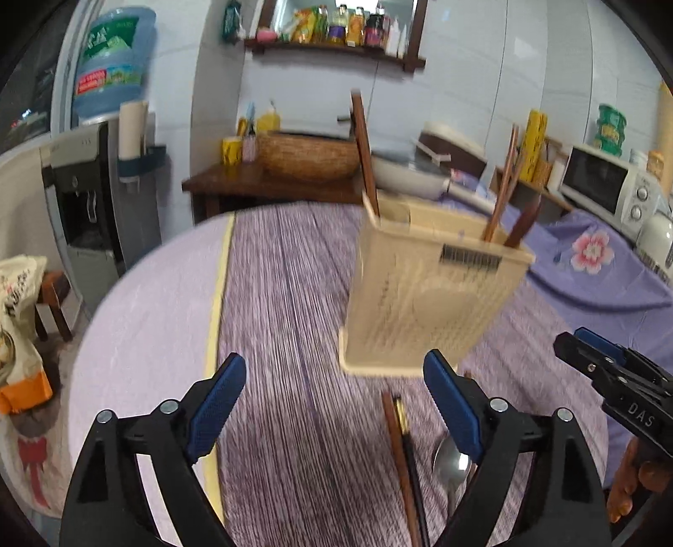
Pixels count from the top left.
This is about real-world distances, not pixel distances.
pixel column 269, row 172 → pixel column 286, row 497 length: 85.5 cm.
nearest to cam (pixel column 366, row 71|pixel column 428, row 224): Pixel column 428, row 224.
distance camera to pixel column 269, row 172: 78.6 cm.
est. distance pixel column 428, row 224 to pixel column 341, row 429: 19.4 cm.
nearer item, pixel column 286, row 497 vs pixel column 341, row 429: Pixel column 286, row 497.
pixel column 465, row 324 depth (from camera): 20.4 cm.
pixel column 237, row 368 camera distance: 9.9 cm.
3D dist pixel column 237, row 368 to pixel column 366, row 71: 121.2 cm.
